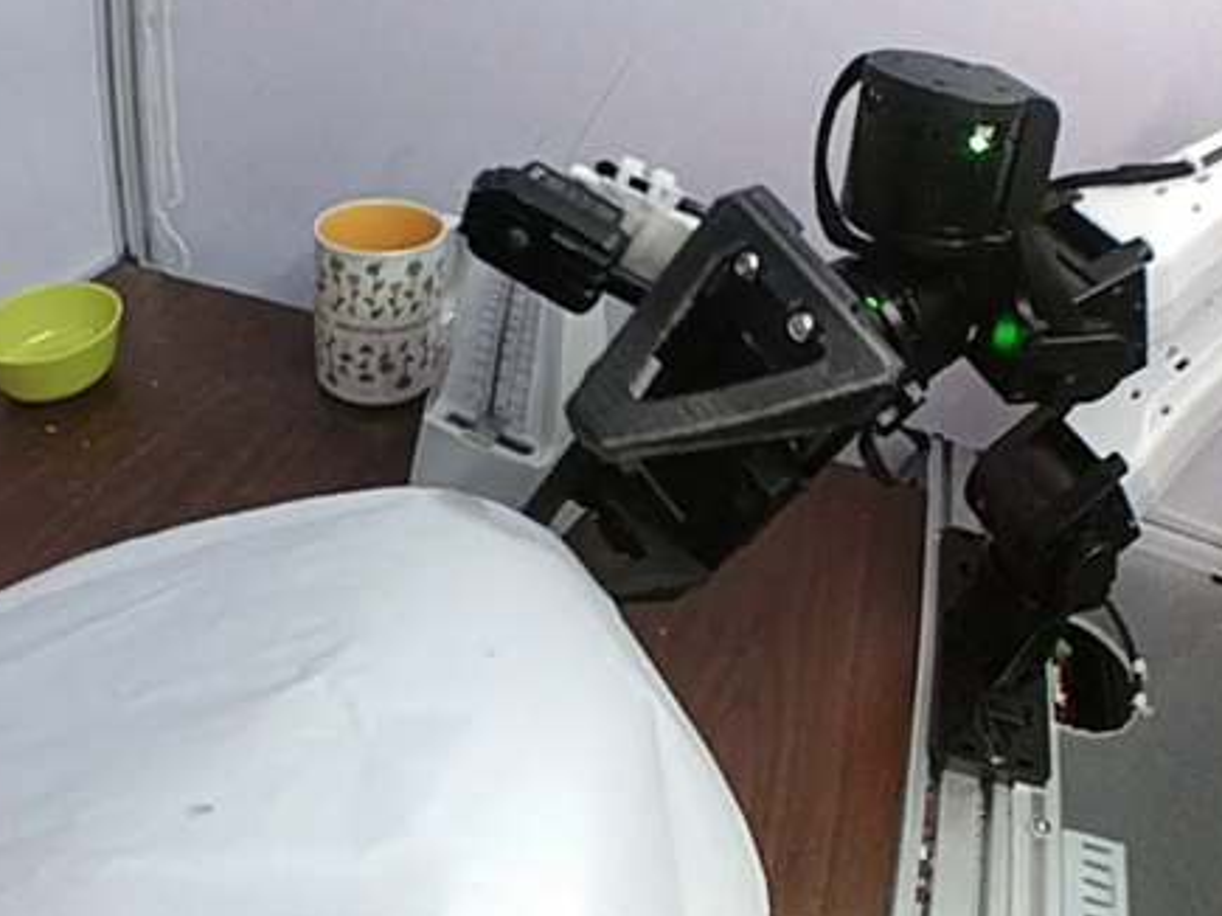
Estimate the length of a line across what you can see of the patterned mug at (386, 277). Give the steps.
True size ≈ 13.9 cm
Endpoints: (386, 200), (386, 403)
Size in the image = 403 - 200 = 203 px
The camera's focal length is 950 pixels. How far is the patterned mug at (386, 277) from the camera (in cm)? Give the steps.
Depth = focal length * true size / size in the image = 950 * 13.9 / 203 = 65.0 cm
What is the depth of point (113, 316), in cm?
60.0
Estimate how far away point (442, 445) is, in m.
0.521
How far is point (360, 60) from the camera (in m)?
0.659
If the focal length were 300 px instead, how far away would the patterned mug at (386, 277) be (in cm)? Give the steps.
Depth = focal length * true size / size in the image = 300 * 13.9 / 203 = 20.5 cm
